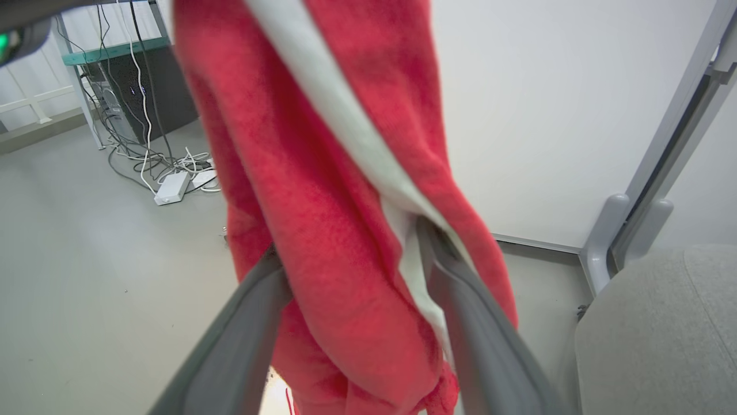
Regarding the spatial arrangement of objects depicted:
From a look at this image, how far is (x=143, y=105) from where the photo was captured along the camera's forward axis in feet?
4.94

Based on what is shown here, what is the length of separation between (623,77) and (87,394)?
46.16 inches

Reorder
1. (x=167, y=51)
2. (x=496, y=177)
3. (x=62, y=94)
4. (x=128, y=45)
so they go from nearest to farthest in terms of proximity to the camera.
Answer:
1. (x=496, y=177)
2. (x=128, y=45)
3. (x=167, y=51)
4. (x=62, y=94)

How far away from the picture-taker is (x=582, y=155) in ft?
1.80

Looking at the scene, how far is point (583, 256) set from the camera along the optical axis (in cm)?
65.7

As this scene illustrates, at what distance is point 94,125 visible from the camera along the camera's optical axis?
1.56 m

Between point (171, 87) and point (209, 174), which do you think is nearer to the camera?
point (209, 174)

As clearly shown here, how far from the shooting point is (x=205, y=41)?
0.07 m

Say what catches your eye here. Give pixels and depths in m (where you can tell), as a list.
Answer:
- power strip (170, 187): 1.131 m
- garment (334, 173)

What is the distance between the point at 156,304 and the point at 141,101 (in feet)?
4.38

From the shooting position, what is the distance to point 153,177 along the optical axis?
1.26m

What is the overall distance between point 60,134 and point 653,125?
307.6 cm

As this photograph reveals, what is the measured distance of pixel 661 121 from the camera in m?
0.47

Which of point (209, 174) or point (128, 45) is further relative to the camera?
point (128, 45)

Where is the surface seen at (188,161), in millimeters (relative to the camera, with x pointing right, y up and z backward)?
(-833, 206, -1304)

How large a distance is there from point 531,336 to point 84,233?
55.85 inches

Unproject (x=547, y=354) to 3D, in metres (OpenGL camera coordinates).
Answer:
(0.366, -0.300, -0.547)

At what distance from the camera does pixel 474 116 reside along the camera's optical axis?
1.899 ft
